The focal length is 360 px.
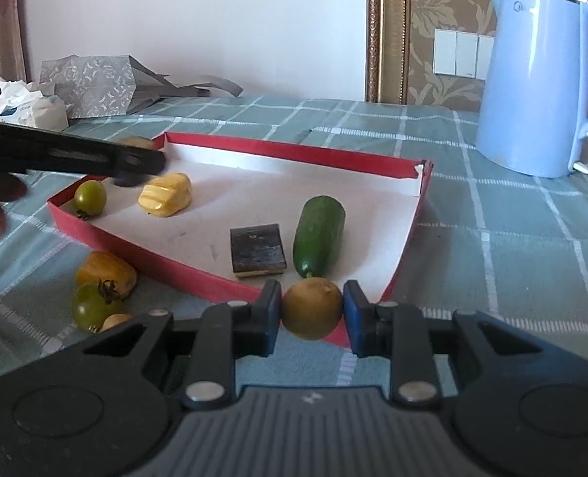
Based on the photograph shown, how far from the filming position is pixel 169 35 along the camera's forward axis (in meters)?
0.81

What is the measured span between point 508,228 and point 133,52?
101.9 cm

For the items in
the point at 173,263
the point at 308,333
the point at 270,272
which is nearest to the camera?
the point at 308,333

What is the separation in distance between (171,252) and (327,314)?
0.19m

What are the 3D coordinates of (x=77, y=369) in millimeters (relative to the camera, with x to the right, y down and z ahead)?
(-42, 26, 58)

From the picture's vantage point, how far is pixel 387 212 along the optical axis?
0.30 meters

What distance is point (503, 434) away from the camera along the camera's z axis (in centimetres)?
4.3

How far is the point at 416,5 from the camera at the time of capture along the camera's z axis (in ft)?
1.79

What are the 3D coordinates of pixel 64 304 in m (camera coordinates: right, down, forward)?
(-0.173, 0.054, 0.231)

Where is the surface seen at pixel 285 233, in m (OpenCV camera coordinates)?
(-0.007, -0.004, 0.292)

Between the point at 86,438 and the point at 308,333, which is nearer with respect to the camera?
the point at 86,438

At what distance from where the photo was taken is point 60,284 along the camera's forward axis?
0.25 meters

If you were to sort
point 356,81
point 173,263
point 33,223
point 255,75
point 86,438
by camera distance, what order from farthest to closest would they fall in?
point 255,75 → point 356,81 → point 33,223 → point 173,263 → point 86,438

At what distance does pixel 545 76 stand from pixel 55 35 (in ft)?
4.48

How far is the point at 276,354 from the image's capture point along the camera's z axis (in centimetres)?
20.0

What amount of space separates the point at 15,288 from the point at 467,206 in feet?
1.36

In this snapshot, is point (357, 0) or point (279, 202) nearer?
point (279, 202)

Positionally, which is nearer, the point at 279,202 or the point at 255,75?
the point at 279,202

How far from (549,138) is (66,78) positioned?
852 mm

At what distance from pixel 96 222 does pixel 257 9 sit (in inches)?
25.90

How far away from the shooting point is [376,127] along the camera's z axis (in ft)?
1.64

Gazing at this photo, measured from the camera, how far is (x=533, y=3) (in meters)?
0.28

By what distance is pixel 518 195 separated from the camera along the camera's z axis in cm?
32.9
